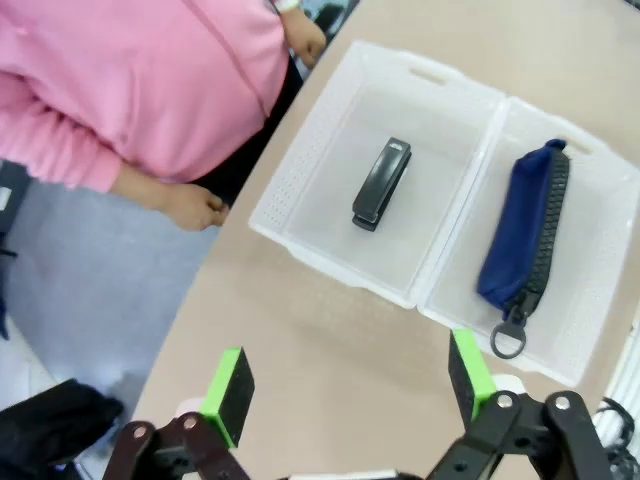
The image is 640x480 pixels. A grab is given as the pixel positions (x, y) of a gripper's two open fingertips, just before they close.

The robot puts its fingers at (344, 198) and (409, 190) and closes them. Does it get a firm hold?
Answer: Yes

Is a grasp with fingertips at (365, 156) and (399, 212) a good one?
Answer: Yes

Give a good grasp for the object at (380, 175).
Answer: [[364, 176], [399, 192]]

